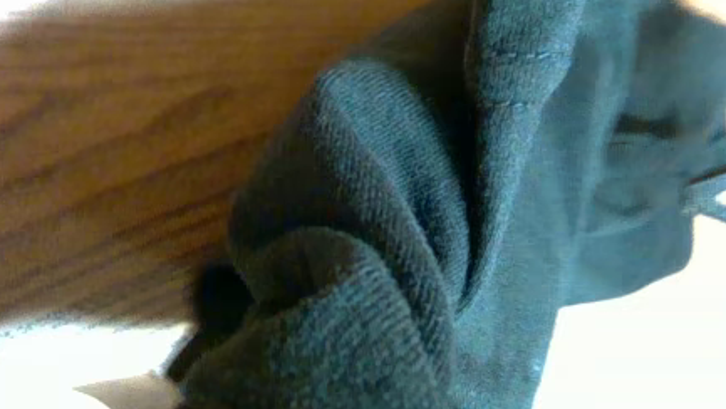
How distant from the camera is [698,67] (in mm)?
413

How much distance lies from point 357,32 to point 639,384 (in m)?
0.57

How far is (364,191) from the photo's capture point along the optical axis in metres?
0.13

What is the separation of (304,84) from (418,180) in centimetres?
6.2

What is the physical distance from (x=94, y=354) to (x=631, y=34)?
34.8cm

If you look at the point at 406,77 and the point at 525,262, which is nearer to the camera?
the point at 406,77

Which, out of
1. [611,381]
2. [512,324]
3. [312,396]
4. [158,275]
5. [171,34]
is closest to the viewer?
[312,396]

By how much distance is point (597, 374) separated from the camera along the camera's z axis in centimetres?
50.6

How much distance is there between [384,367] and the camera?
8.4cm

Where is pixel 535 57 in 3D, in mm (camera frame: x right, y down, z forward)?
(65, -55, 200)

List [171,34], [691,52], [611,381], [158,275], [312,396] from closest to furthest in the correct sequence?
[312,396], [171,34], [158,275], [691,52], [611,381]

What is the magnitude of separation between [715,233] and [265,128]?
1.999 ft

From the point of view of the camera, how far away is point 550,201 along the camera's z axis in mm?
322

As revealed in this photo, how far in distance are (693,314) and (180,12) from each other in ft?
2.33

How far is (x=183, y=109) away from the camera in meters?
0.18

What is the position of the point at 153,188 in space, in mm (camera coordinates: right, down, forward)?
(-68, -5, 179)

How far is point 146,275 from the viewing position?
7.36 inches

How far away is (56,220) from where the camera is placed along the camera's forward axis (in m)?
0.16

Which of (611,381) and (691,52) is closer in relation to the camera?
(691,52)

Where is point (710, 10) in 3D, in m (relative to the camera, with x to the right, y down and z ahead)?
(0.277, -0.154, 0.417)

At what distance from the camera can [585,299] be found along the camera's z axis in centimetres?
42.6

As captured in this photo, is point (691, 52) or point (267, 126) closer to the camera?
point (267, 126)

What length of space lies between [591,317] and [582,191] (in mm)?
164
